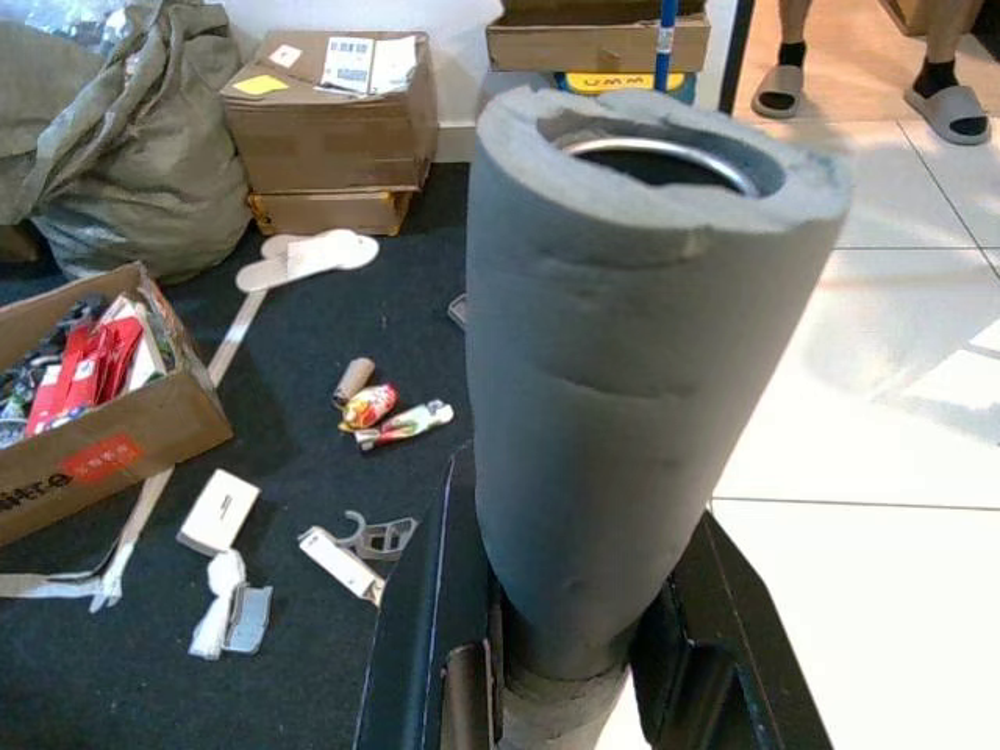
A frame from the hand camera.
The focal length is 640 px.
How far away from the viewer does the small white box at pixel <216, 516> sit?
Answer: 90.8 cm
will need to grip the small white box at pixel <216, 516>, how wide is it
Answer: 7.2 cm
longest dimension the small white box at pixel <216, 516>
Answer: 10.9 cm
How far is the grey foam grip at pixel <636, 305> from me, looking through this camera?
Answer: 5.4 cm
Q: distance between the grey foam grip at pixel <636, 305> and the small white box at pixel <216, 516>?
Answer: 97.3 cm
